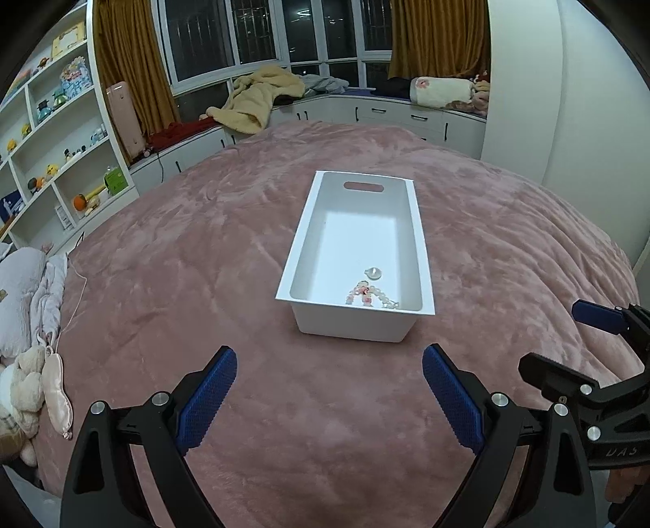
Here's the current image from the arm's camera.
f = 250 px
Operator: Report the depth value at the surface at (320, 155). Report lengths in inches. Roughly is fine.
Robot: roughly 26 in
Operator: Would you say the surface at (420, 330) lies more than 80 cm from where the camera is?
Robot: no
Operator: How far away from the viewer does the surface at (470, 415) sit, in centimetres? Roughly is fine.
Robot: roughly 7 cm
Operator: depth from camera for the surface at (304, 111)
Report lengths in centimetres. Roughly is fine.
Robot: roughly 174 cm
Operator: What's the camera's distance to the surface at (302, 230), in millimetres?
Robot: roughly 349 mm
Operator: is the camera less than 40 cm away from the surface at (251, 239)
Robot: no
